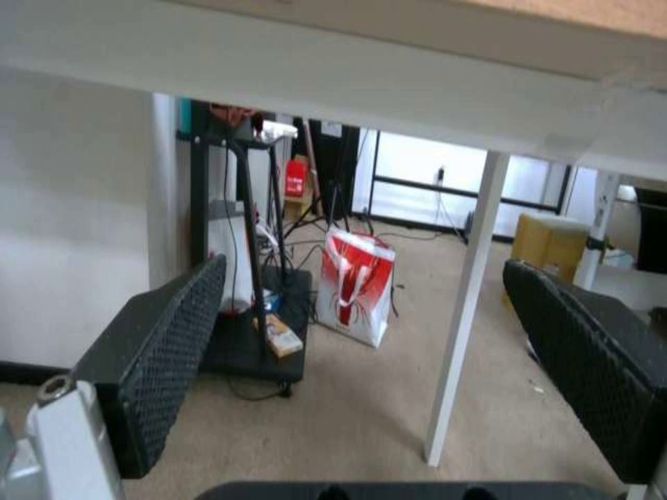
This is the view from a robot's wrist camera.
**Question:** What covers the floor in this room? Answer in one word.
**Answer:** Carpet

**Question:** For this image, determine the depth of the spot near (256, 279). Round it. Answer in a sentence.
**Answer:** The distance from the camera to the spot near (256, 279) is 102 cm.

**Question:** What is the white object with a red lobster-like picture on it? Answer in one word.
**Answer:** Bag

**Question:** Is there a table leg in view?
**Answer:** Yes, a white table leg stands on the floor.

